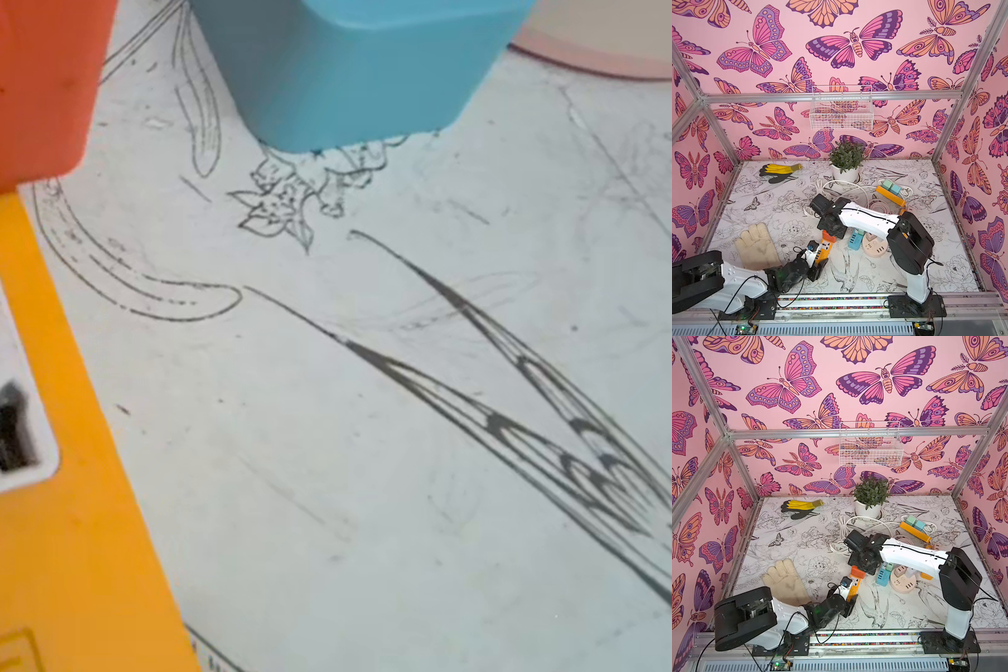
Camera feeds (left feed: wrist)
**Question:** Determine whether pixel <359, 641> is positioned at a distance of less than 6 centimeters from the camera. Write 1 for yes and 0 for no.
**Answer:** 0

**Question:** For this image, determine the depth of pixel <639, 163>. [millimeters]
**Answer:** 204 millimeters.

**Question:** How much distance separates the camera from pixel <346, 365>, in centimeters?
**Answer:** 15.6 centimeters.

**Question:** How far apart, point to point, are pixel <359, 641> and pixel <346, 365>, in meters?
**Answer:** 0.042 meters.

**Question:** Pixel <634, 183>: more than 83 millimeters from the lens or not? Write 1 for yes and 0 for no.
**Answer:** 1

